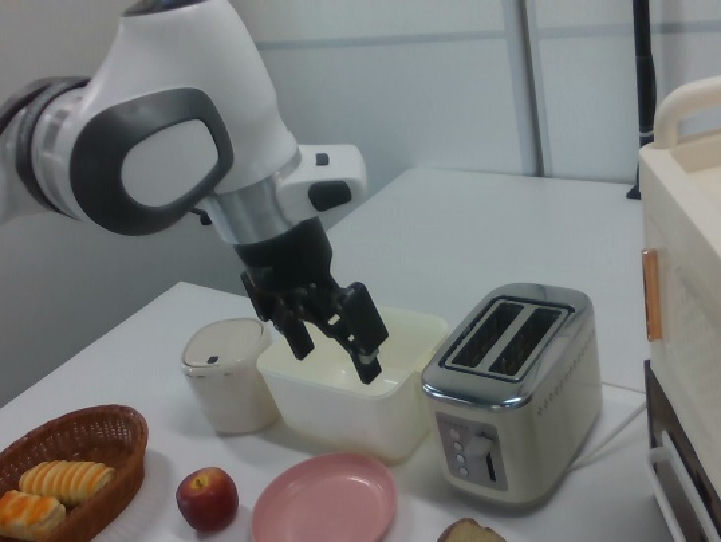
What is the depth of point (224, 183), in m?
0.600
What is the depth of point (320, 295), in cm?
67.8
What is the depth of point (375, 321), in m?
0.682
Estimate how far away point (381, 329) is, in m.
0.687
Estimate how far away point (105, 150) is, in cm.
51.6
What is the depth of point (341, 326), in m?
0.698
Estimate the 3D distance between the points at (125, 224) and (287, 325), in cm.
24.8
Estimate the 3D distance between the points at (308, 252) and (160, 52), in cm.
19.2
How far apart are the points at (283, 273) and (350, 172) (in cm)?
10.0
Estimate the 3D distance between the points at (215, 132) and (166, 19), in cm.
7.7
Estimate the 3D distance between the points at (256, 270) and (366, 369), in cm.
13.4
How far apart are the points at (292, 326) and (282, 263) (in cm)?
13.1
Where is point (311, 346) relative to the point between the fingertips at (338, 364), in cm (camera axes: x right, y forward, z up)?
-2.8, 3.1, 1.5
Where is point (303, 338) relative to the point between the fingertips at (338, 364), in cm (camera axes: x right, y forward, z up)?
-3.5, 2.0, 2.4
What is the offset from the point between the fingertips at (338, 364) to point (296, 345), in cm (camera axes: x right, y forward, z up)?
-4.1, 1.6, 1.7
